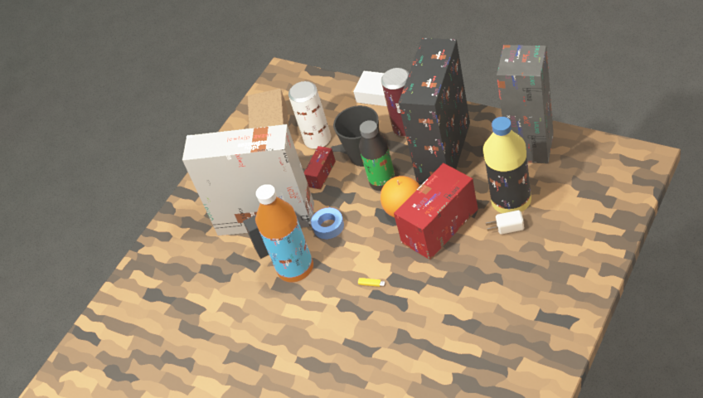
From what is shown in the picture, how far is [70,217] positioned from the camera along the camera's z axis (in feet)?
9.820

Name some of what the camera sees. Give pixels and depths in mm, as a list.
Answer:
- box [527, 98]: 1787 mm

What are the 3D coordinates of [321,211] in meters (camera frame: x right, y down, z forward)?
(-0.054, 0.023, 1.909)

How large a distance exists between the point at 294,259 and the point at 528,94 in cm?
47.6

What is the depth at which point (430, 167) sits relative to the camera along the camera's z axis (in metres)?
1.883

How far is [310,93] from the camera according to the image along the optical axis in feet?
6.374

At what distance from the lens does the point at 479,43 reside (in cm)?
312.3

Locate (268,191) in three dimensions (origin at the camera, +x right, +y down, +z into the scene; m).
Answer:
(-0.133, -0.011, 1.712)

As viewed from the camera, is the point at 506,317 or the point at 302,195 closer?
the point at 506,317

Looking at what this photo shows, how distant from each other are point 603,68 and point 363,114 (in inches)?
47.82

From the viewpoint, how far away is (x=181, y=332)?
182.2 cm

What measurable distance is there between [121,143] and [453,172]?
1583mm

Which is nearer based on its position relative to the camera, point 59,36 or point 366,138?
point 366,138

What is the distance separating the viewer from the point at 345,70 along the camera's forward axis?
10.370 feet

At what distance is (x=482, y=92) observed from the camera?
9.818ft

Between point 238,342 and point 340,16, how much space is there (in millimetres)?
1745

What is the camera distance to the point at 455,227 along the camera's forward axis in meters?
1.834

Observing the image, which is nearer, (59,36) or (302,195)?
(302,195)
